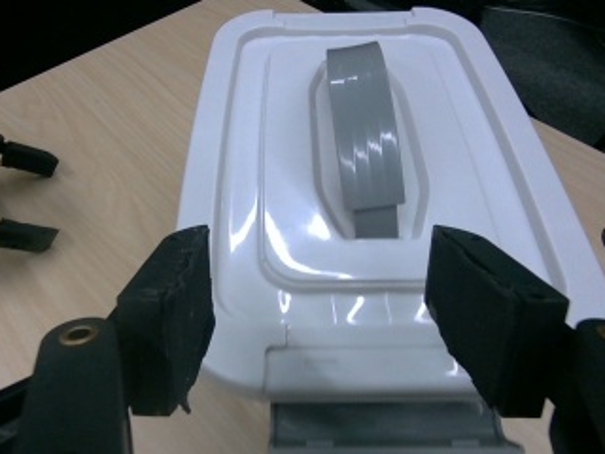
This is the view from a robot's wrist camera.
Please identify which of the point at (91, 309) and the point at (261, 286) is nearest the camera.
The point at (261, 286)

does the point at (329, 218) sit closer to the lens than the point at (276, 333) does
No

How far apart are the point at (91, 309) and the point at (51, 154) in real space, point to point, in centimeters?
15.1 cm

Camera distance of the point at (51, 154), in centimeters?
34.7 cm

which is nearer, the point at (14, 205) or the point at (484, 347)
The point at (484, 347)

